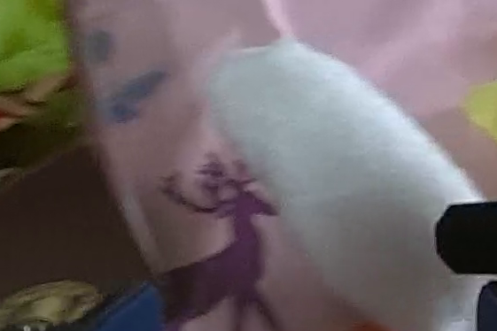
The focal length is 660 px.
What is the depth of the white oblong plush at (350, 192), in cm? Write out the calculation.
True size ≈ 6.8 cm
Opposite edges: (293, 245), (421, 127)
Apparent size = √((421 - 293)² + (245 - 127)²) = 174 px
Depth = focal length × true size / apparent size = 660 × 6.8 / 174 = 25.8 cm
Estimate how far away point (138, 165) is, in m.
0.310
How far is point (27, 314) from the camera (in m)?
0.202
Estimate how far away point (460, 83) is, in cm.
34.5
